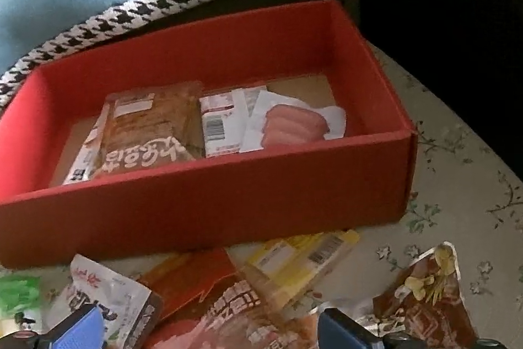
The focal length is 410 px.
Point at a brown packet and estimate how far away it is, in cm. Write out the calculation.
Pixel: (151, 125)
Edges: (101, 135), (197, 122)
Span in the image = sqrt((197 - 101)^2 + (135 - 122)^2) = 97 px
Physical span: about 7.6 cm
Distance from the camera = focal length * physical span / span in the image = 410 * 7.6 / 97 = 32.1 cm
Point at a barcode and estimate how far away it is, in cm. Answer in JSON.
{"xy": [328, 247], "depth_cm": 23.0}
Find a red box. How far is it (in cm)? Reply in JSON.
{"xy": [352, 181], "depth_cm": 20.2}
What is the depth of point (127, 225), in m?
0.23
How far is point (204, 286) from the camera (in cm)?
22.4
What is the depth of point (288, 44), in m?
0.32
